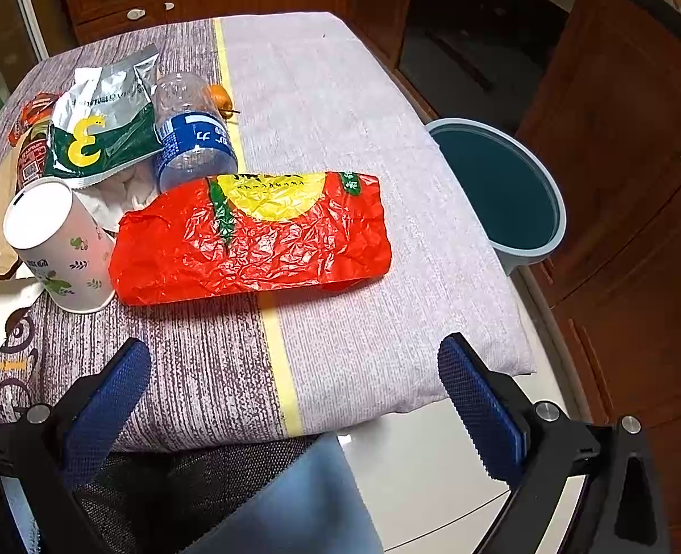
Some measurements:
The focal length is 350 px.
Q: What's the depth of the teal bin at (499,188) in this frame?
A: I'd estimate 52.0 cm.
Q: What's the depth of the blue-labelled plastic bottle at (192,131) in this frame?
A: I'd estimate 21.5 cm.
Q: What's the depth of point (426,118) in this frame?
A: I'd estimate 104.5 cm.
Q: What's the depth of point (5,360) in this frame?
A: I'd estimate 16.9 cm.
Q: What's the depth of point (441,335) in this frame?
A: I'd estimate 23.7 cm.
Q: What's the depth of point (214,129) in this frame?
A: I'd estimate 22.7 cm.
